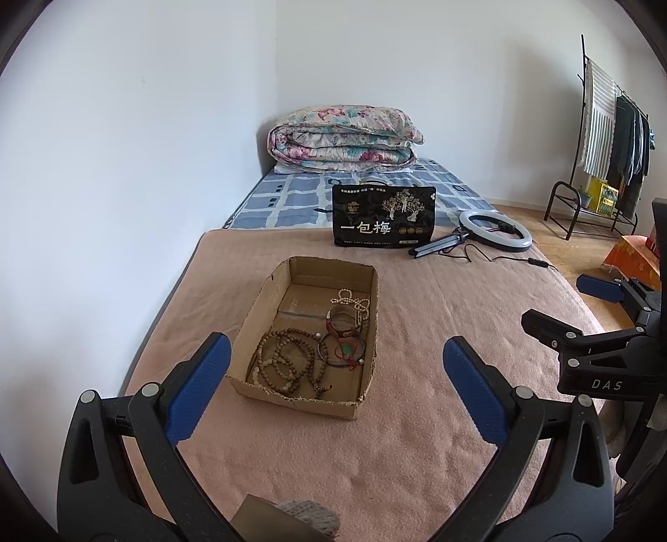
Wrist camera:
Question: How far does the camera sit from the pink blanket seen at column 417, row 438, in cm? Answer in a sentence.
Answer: In this image, the depth of the pink blanket seen at column 417, row 438 is roughly 25.2cm.

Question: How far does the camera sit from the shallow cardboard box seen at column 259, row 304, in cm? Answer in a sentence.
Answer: In this image, the depth of the shallow cardboard box seen at column 259, row 304 is roughly 37.5cm.

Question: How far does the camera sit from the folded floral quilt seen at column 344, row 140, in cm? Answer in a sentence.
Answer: In this image, the depth of the folded floral quilt seen at column 344, row 140 is roughly 110.7cm.

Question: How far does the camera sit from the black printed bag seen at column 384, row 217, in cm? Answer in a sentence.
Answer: In this image, the depth of the black printed bag seen at column 384, row 217 is roughly 56.6cm.

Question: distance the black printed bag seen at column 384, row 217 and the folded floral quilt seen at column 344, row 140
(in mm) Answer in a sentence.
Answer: The distance from the black printed bag seen at column 384, row 217 to the folded floral quilt seen at column 344, row 140 is 719mm.

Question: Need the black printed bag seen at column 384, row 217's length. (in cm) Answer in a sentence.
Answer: The estimate for the length of the black printed bag seen at column 384, row 217 is 23.4cm.

